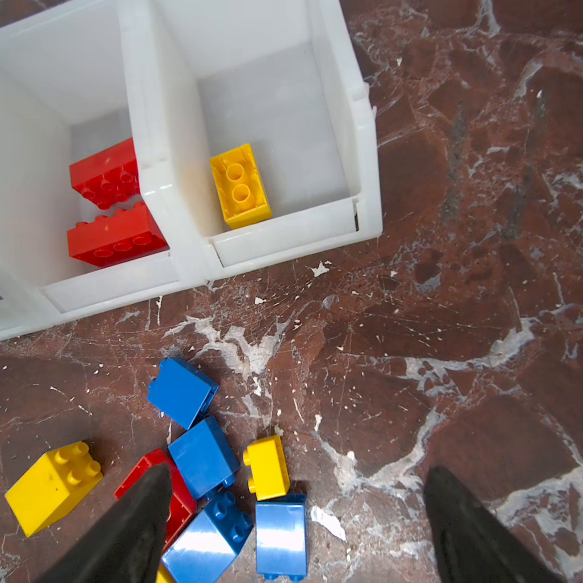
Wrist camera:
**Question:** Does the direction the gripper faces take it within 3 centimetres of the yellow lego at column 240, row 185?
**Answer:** No

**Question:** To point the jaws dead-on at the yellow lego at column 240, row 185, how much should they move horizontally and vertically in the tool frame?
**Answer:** Left 3.5 centimetres, up 4.6 centimetres

